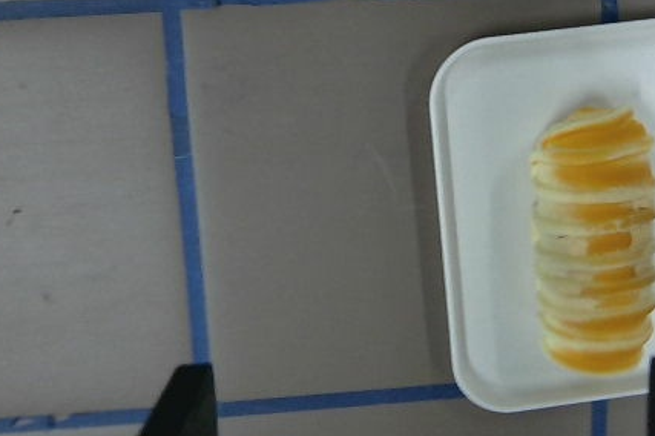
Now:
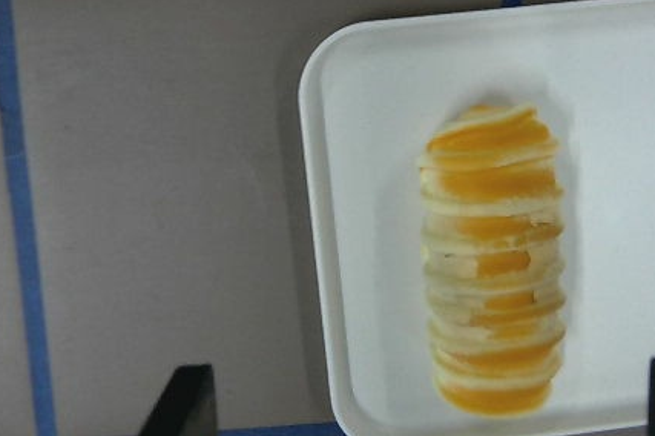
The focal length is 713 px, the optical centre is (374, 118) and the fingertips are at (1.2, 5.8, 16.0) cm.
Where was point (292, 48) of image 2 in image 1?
[421, 61]
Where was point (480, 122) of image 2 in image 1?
[590, 122]
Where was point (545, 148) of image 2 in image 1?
[643, 143]
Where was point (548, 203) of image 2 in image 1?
[647, 191]
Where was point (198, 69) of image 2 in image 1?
[340, 80]
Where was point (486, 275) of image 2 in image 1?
[595, 253]
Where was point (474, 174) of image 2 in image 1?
[586, 167]
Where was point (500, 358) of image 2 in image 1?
[606, 324]
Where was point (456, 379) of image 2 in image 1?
[566, 343]
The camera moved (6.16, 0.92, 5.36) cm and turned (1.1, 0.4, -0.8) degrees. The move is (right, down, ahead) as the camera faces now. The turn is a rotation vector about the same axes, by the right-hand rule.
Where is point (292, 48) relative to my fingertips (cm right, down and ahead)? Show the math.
Match in image 1: (421, 61)
Lens distortion: small
Corrected for the turn = (421, 61) rotated by (-1.1, -0.4, 0.8) degrees = (417, 75)
Parallax in x = 417 − 292 = 125 px
Pixels from centre = 417 − 374 = 43 px
Depth = (focal length × move right − pixels from centre × move ahead) / parallax = (713 × 6.16 − 43 × 5.36) / 125 = (4392.08 − 230.48) / 125 = 4161.6 / 125 = 33.3 cm
Right of the camera = (x − centre x) × depth / focal length = (292 − 374) × 33.3 / 713 = -3.8 cm
Down from the camera = (y − centre y) × depth / focal length = (48 − 118) × 33.3 / 713 = -3.3 cm
Offset = (right, down, depth) − fingertips = (-3.8, -3.3, 33.3) − (1.2, 5.8, 16.0) = (-5.0, -9.1, 17.3) cm
Between the fingers? no
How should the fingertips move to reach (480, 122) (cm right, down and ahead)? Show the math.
Match in image 1: (590, 122)
Lens distortion: small
Corrected for the turn = (590, 122) rotated by (-1.1, -0.4, 0.8) degrees = (584, 139)
Parallax in x = 584 − 480 = 104 px
Pixels from centre = 584 − 374 = 210 px
Depth = (focal length × move right − pixels from centre × move ahead) / parallax = (713 × 6.16 − 210 × 5.36) / 104 = (4392.08 − 1125.6) / 104 = 3266.48 / 104 = 31.4 cm
Right of the camera = (x − centre x) × depth / focal length = (480 − 374) × 31.4 / 713 = 4.7 cm
Down from the camera = (y − centre y) × depth / focal length = (122 − 118) × 31.4 / 713 = 0.2 cm
Offset = (right, down, depth) − fingertips = (4.7, 0.2, 31.4) − (1.2, 5.8, 16.0) = (3.5, -5.6, 15.4) cm
Between the fingers? no
